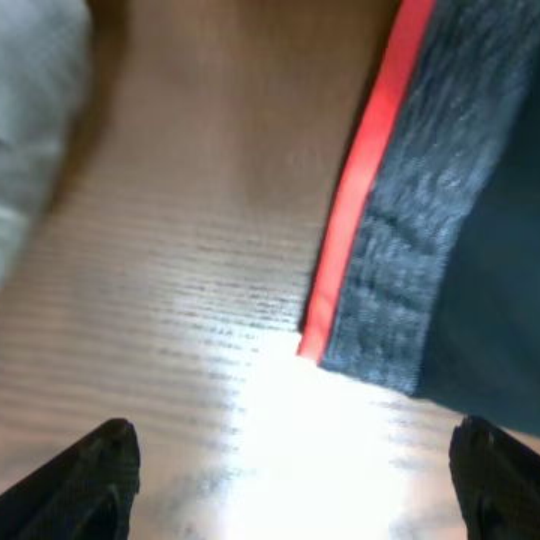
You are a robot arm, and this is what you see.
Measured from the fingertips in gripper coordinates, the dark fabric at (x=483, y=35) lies 6.2 centimetres to the right, 7.2 centimetres up and 10.5 centimetres forward.
